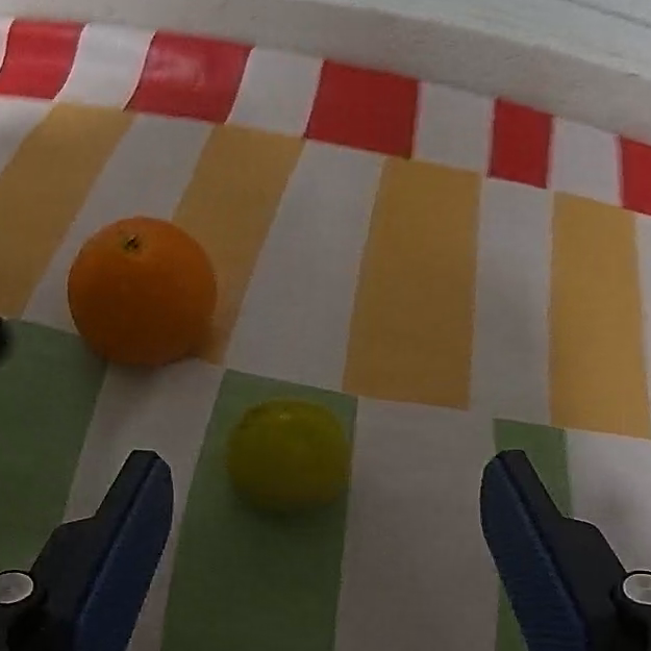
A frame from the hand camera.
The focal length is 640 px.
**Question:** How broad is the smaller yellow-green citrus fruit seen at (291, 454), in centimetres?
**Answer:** 2.9 centimetres or so.

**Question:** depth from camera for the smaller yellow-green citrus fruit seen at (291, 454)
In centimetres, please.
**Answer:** Maybe 14.4 centimetres.

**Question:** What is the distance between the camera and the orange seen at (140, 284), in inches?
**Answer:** It's 6.3 inches away.

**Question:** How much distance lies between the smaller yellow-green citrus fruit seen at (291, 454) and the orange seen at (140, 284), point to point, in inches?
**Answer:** It comes to 2.3 inches.

